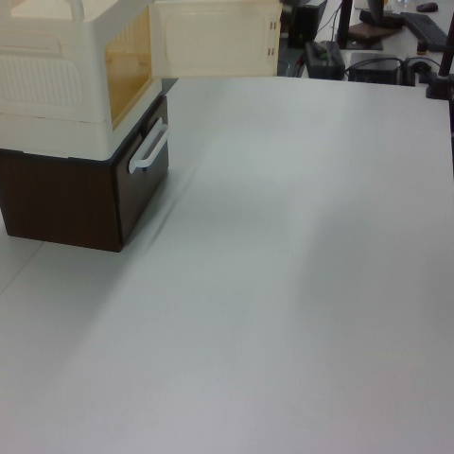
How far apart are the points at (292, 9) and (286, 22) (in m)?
0.024
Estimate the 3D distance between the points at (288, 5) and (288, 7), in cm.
0.6
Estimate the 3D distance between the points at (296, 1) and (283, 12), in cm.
3.1
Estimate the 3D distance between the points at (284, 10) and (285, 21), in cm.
1.9
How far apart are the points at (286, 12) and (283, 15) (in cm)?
0.7
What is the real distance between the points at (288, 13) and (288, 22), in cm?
1.9
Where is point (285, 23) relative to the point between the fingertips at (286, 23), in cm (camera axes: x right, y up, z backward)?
-0.3, -0.2, 0.6
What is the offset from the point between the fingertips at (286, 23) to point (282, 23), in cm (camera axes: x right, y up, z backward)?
-0.8, -0.1, 0.4
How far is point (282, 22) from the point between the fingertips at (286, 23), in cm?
0.9
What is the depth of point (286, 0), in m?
1.014
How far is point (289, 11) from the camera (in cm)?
104.0
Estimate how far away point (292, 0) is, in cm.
99.9
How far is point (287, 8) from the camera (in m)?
1.039
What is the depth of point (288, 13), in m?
1.044
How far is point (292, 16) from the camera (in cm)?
105.0
